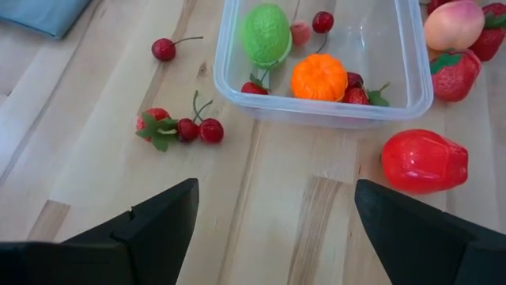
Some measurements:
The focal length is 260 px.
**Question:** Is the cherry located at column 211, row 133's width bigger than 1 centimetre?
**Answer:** Yes.

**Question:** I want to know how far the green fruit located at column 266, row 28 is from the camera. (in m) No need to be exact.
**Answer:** Approx. 0.23 metres.

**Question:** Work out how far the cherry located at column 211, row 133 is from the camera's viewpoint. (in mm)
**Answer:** Approx. 232 millimetres.

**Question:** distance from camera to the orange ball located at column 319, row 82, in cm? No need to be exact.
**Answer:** Approx. 23 centimetres.

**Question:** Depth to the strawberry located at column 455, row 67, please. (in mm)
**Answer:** Approx. 242 millimetres.

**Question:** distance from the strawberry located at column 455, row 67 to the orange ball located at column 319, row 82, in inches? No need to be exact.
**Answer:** Approx. 5 inches.

